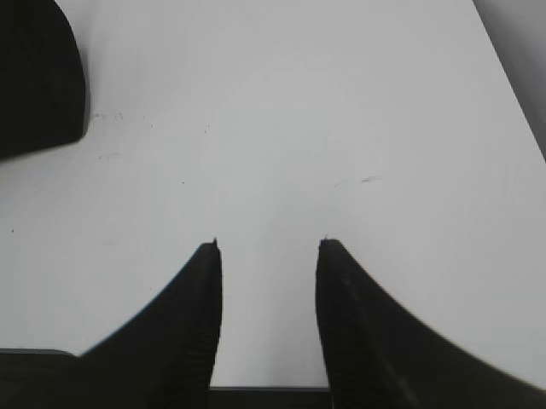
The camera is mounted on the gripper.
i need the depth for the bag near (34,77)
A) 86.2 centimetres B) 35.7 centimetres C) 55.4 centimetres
B) 35.7 centimetres
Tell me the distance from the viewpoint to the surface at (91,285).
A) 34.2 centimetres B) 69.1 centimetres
A) 34.2 centimetres
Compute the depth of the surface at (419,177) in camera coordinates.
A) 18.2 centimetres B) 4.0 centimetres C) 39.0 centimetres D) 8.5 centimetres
C) 39.0 centimetres
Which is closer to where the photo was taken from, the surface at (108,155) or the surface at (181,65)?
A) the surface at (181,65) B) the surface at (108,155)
B) the surface at (108,155)
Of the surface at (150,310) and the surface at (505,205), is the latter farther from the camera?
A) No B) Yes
B) Yes
